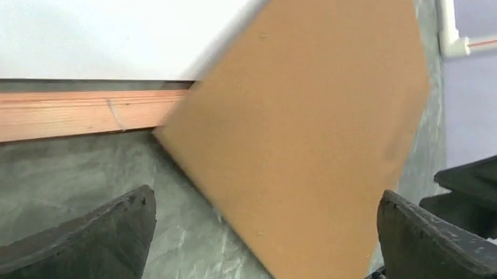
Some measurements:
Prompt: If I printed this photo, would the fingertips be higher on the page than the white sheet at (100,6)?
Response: no

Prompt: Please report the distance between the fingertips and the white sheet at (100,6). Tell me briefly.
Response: approx 13 cm

